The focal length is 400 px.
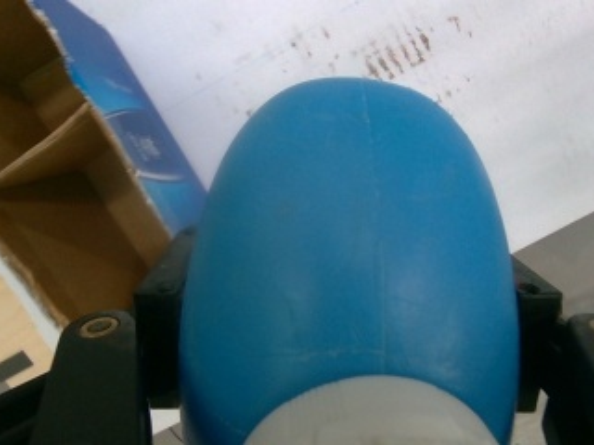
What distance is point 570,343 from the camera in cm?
7.1

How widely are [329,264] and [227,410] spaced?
2.8 centimetres

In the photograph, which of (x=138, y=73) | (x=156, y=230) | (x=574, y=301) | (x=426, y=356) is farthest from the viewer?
(x=574, y=301)

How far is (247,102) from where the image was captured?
15.71 inches

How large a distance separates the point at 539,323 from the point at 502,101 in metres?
0.406

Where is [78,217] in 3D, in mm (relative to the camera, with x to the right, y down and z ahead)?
(-194, -4, 350)

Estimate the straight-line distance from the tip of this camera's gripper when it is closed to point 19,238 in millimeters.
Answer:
248

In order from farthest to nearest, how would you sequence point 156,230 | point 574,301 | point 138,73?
1. point 574,301
2. point 156,230
3. point 138,73

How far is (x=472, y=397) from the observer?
6.3 cm

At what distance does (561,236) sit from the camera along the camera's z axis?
1.138 m

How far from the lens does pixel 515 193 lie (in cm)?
44.1

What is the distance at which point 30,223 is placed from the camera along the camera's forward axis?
28.4 centimetres

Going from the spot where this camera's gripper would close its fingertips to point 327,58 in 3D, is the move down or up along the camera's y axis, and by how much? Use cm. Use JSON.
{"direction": "up", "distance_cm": 16.9}

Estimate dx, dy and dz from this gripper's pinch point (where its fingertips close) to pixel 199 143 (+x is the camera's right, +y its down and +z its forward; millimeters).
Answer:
(-106, -86, 290)

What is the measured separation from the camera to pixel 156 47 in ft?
1.256

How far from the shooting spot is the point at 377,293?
0.209ft

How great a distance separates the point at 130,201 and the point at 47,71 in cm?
14.6

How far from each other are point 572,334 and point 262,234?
57mm

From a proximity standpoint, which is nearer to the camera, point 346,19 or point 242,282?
point 242,282

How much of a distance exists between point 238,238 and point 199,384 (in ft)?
0.084

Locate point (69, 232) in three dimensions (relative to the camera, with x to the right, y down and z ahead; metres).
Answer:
(-0.187, 0.008, 0.324)

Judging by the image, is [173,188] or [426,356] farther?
[173,188]

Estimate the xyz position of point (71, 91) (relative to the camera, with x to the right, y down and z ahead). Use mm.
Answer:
(-220, -128, 383)

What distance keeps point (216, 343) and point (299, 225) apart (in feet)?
0.080

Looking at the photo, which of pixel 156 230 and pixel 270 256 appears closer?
pixel 270 256

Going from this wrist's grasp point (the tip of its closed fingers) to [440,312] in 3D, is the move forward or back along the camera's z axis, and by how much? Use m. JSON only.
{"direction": "back", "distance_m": 0.048}

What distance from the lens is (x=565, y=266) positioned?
45.22 inches
